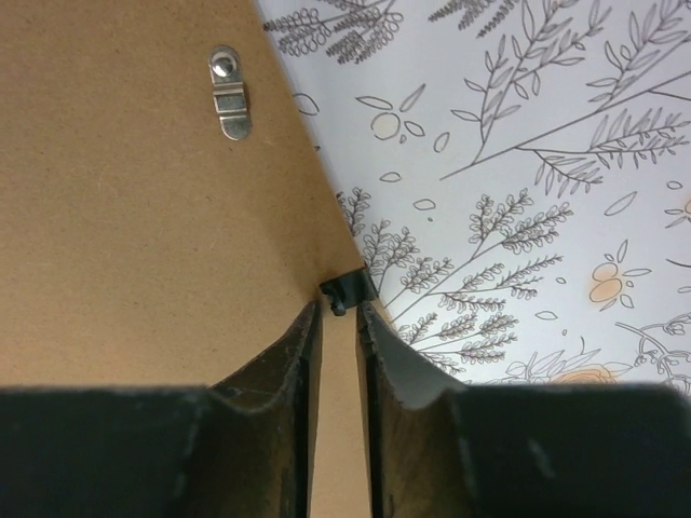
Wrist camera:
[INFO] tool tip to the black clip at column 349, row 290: 8 millimetres
